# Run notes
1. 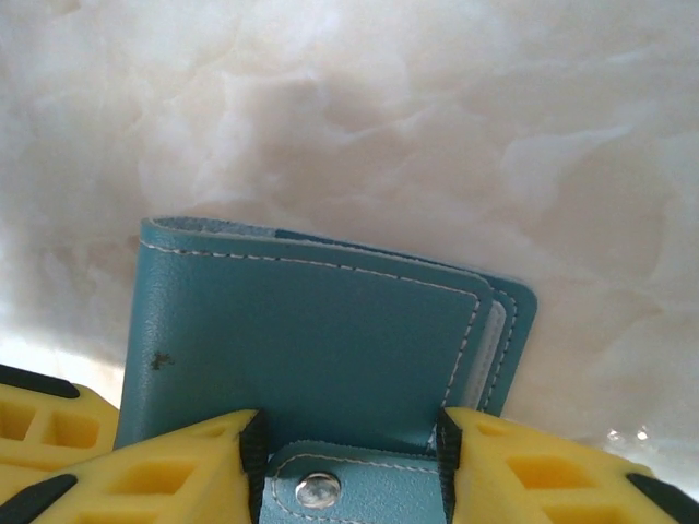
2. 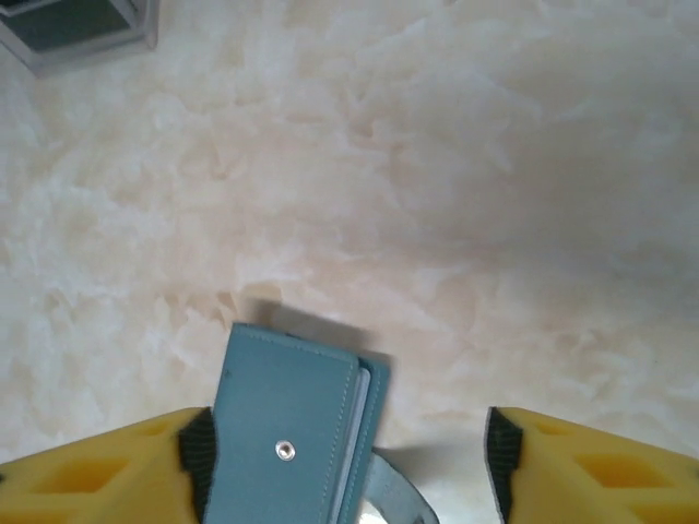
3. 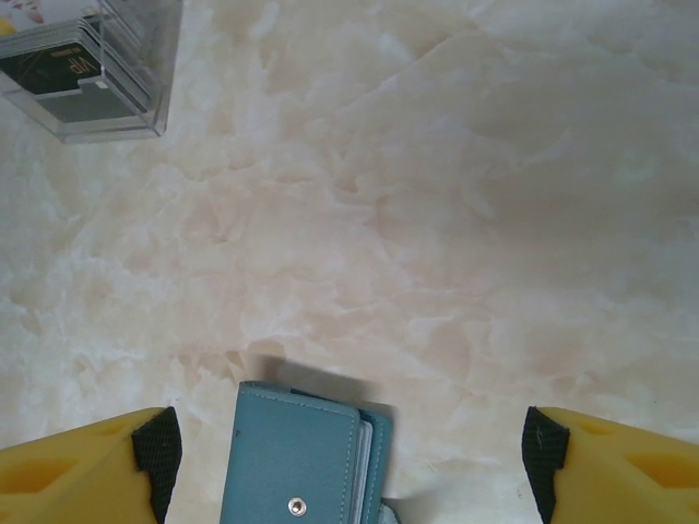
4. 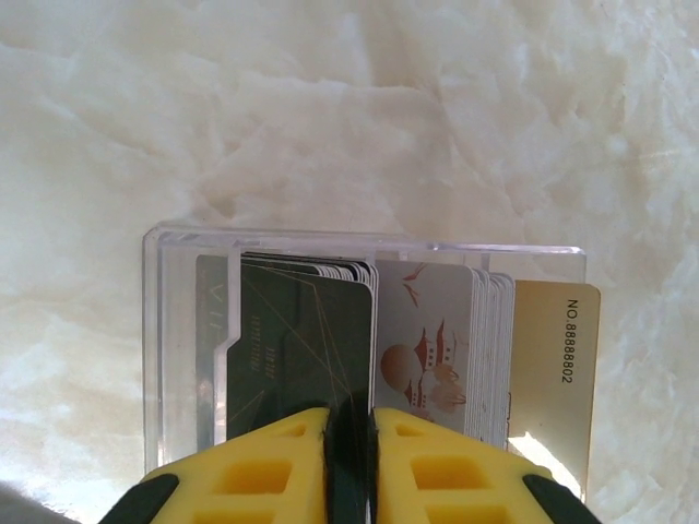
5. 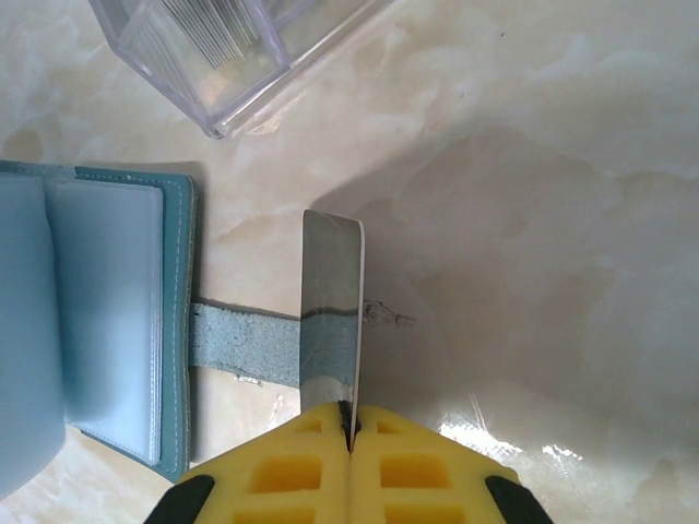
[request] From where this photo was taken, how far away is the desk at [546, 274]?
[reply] 10.0 cm
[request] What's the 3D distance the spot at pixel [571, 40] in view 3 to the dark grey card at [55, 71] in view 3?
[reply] 29.2 cm
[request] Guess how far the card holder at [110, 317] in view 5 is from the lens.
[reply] 14.0 cm
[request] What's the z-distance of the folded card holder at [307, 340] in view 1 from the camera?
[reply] 8.3 cm
